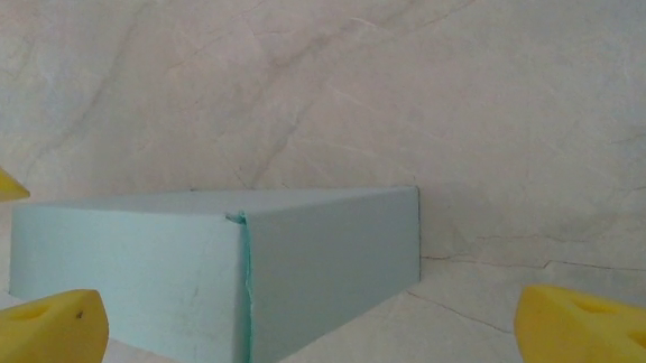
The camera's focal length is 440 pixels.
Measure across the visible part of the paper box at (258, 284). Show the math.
True size ≈ 17.6 cm
Edges: (10, 289), (416, 281)
Size in pixels = √((416 − 10)² + (289 − 281)²) = 406 px
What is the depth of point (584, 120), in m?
0.15
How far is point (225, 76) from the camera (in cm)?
26.3
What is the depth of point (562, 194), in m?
0.15
